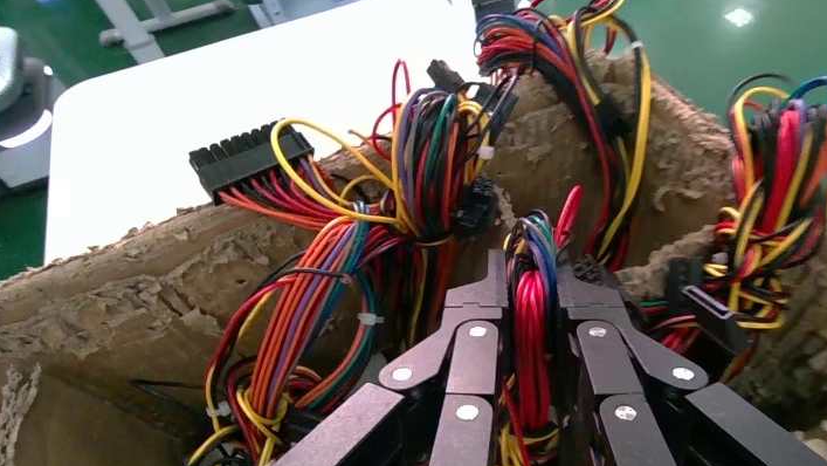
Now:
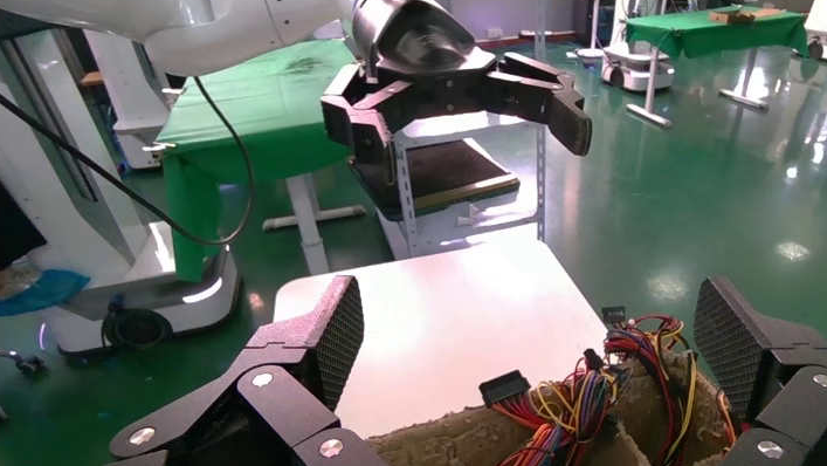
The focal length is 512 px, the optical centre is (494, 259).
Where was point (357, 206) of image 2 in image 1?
[220, 1]
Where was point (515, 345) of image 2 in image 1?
hidden
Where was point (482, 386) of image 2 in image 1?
[195, 160]
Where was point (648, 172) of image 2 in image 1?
out of view
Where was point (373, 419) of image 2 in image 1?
hidden
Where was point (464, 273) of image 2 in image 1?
[326, 43]
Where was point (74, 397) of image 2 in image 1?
out of view
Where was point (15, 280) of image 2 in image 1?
out of view
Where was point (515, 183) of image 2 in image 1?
out of view
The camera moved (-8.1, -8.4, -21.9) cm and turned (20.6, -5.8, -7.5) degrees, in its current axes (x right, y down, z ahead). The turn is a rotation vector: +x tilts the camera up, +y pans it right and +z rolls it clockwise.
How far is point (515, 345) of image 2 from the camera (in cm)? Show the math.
In image 1: hidden, so can't triangulate
Depth by eye ≈ 87.0 cm
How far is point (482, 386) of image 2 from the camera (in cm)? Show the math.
In image 1: (195, 160)
Lens distortion: small
Without the rotation = (195, 160) rotated by (-20.6, 5.8, 7.5) degrees = (268, 313)
Parallax in x = 268 − 482 = -214 px
Pixels from centre = 268 − 494 = -226 px
Depth = (focal length × move right − pixels from centre × move ahead) ÷ parallax = (512 × (-8.1) − (-226) × (-21.9)) ÷ (-214) = (-4147.2 − 4949.4) ÷ (-214) = -9096.6 ÷ (-214) = 42.5 cm
